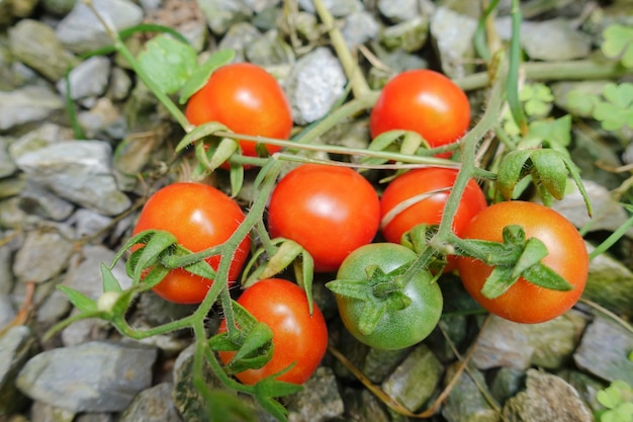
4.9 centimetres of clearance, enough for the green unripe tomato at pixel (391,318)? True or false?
true
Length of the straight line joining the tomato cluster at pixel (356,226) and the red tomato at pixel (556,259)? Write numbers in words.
five centimetres
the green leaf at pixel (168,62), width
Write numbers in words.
two centimetres
